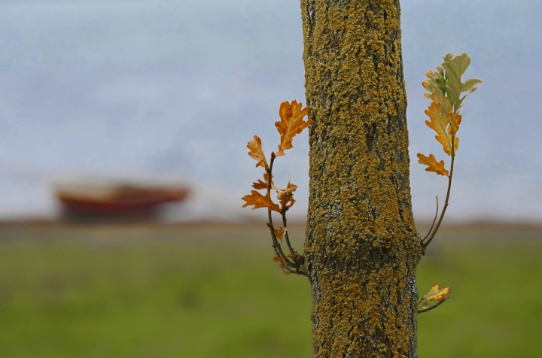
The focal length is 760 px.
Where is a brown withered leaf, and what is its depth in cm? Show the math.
Position in the image: (290, 123)
Edge pixels: (281, 155), (296, 101)
Span in the image = sqrt((296 - 281)^2 + (155 - 101)^2) = 56 px
Real span ≈ 7.5 cm
Distance = focal length * real span / span in the image = 760 * 7.5 / 56 = 101.8 cm
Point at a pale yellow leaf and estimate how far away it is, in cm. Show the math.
Position in the image: (257, 152)
Edge pixels: (252, 140), (266, 169)
Span in the image = sqrt((266 - 252)^2 + (169 - 140)^2) = 32 px
Real span ≈ 4.4 cm
Distance = focal length * real span / span in the image = 760 * 4.4 / 32 = 104.5 cm
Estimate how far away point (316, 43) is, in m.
1.030
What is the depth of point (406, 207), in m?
1.005
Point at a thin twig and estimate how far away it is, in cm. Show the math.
Position in the image: (447, 197)
Edge pixels: (424, 248), (455, 135)
Span in the image = sqrt((455 - 424)^2 + (248 - 135)^2) = 117 px
Real span ≈ 15.8 cm
Distance = focal length * real span / span in the image = 760 * 15.8 / 117 = 102.6 cm
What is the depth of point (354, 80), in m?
0.999
